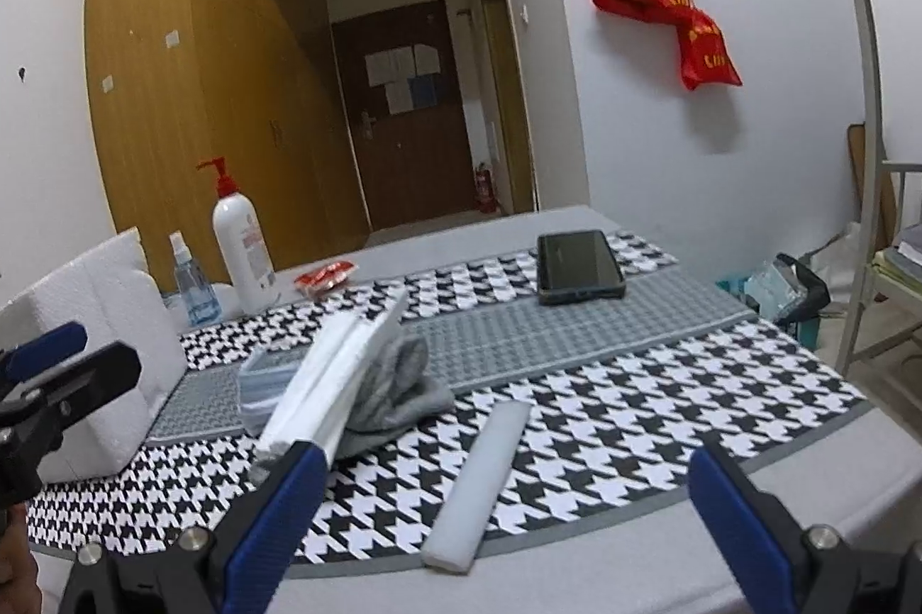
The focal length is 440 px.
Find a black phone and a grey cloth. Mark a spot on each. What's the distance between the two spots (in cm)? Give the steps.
Black phone: at (578, 268), depth: about 39.9 cm
Grey cloth: at (397, 395), depth: about 24.8 cm
Offset across the image: about 16.0 cm
Depth offset = 39.9 - 24.8 = 15.1 cm
Distance = sqrt(offset across the image^2 + depth offset^2) = sqrt(16.0^2 + 15.1^2) = 22.0 cm
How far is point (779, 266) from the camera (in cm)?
144.3
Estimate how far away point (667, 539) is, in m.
0.16
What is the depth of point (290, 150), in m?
2.00
